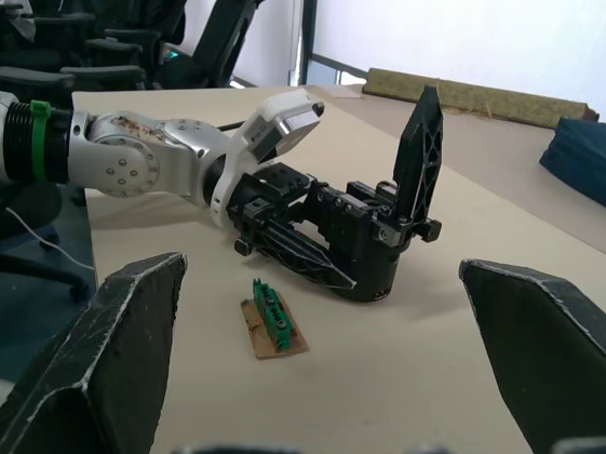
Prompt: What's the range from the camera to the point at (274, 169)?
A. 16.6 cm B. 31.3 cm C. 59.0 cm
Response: B

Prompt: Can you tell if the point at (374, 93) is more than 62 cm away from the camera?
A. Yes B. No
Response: A

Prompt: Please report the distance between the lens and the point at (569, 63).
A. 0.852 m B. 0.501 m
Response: A

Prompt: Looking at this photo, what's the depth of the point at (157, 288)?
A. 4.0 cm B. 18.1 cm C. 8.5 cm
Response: C

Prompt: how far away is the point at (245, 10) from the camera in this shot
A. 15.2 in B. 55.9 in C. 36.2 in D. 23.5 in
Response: B

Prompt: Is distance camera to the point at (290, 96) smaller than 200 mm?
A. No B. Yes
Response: A

